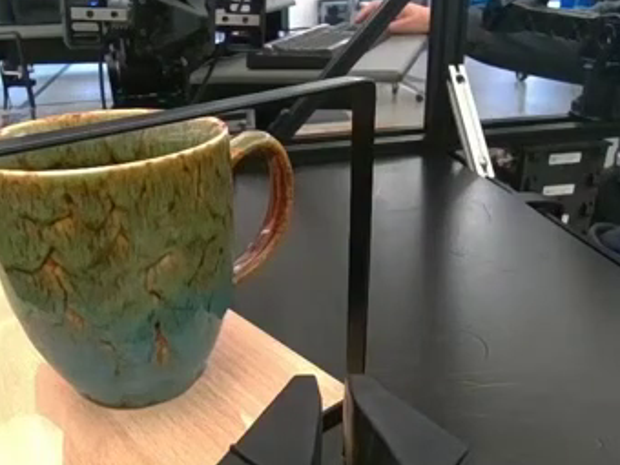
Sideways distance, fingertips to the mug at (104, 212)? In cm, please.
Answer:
left: 7.0 cm
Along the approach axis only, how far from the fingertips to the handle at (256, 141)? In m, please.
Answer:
around 0.190 m
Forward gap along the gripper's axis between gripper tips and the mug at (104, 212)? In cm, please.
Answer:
around 10.4 cm
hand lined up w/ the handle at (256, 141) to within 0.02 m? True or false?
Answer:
false
